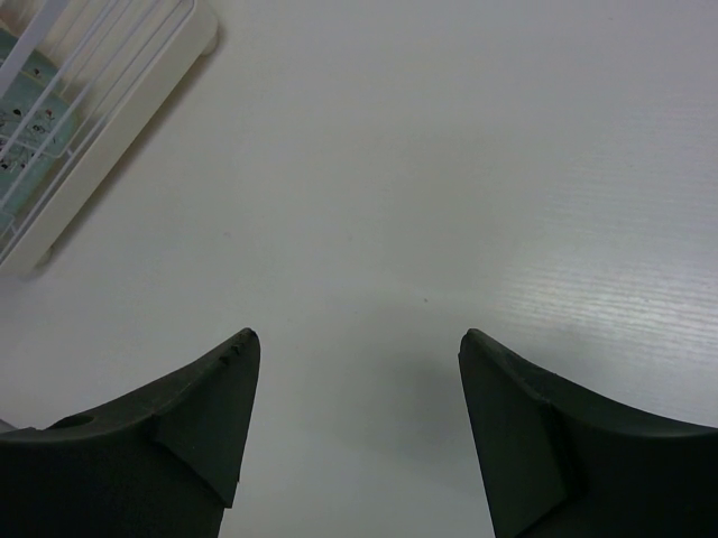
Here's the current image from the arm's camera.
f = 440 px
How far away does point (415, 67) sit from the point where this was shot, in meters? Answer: Roughly 0.346 m from the viewpoint.
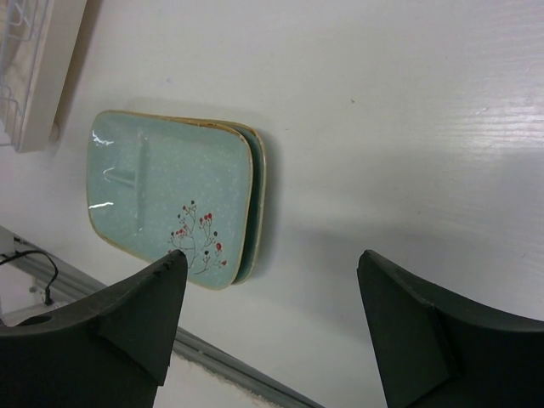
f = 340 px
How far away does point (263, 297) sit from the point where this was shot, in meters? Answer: Roughly 0.286 m from the viewpoint.
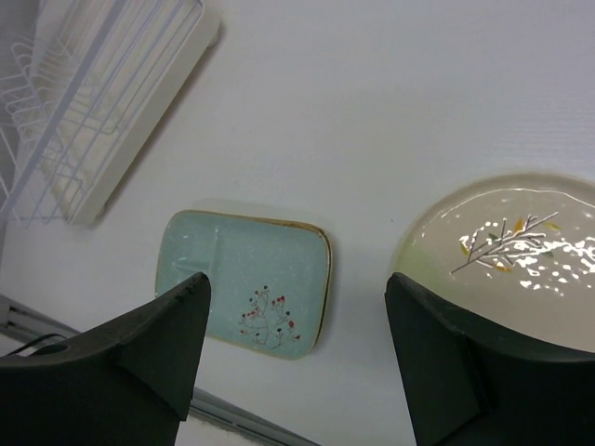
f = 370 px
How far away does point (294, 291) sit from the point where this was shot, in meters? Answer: Roughly 0.373 m from the viewpoint.
